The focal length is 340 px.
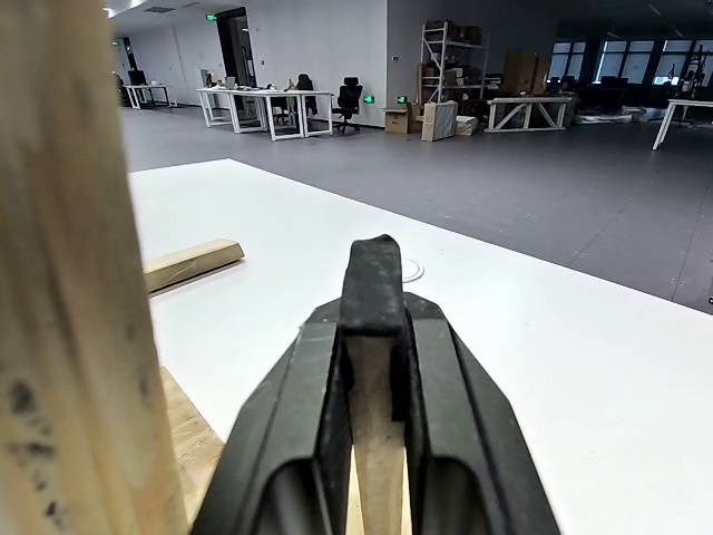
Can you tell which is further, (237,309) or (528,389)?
(237,309)

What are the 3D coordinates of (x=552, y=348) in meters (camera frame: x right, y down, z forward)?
(0.138, 0.049, 0.256)

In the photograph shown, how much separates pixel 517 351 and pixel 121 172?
10.22 inches

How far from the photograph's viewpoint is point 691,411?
207mm

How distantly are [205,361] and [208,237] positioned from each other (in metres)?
0.24

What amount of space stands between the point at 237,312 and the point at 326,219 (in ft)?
0.77

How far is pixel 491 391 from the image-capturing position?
0.06 meters

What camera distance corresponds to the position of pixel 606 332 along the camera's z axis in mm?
270

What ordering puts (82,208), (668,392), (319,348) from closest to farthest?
(82,208) → (319,348) → (668,392)

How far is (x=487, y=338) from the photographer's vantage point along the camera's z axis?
26.7 centimetres

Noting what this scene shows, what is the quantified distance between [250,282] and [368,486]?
0.927ft

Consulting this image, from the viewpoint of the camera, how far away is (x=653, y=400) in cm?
21.5

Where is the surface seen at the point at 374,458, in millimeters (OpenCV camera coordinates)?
(2, 44, 85)

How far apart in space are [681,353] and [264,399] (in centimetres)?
31.4

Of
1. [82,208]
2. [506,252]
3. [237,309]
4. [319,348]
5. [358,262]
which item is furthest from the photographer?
[506,252]

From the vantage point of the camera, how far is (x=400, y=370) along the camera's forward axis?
7.1 cm

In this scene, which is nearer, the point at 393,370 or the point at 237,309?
the point at 393,370

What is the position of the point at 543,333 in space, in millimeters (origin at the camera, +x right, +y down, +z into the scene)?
(139, 40, 270)

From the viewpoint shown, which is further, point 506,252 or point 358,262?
point 506,252

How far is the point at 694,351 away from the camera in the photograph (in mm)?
250

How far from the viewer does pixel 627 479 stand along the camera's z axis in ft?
0.57

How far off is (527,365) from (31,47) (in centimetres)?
26.9

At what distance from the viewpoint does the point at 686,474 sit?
174mm
